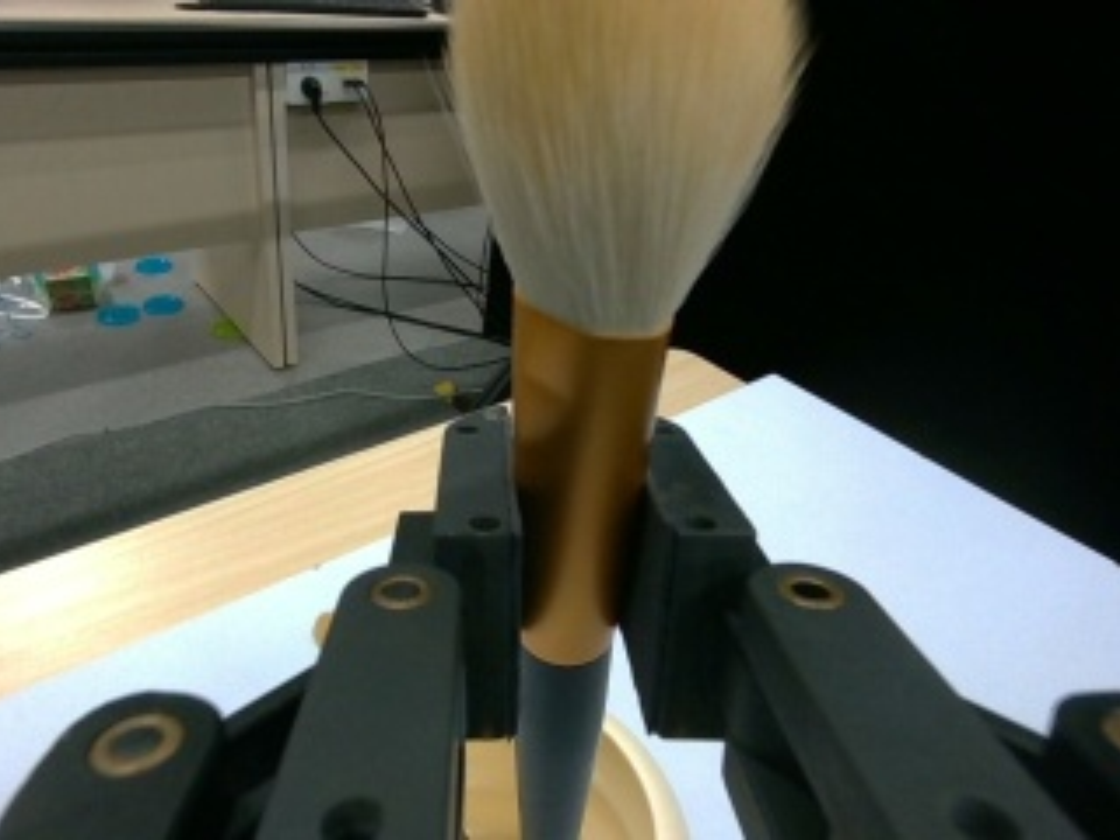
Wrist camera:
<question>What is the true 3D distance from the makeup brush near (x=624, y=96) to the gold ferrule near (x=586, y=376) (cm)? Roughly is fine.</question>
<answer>3 cm or so.</answer>
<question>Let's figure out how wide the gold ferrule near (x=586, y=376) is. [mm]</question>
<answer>14 mm, roughly.</answer>
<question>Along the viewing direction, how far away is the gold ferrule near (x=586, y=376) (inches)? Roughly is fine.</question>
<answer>It's 3 in away.</answer>
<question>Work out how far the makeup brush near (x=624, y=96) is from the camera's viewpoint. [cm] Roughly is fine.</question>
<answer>I'd estimate 6 cm.</answer>
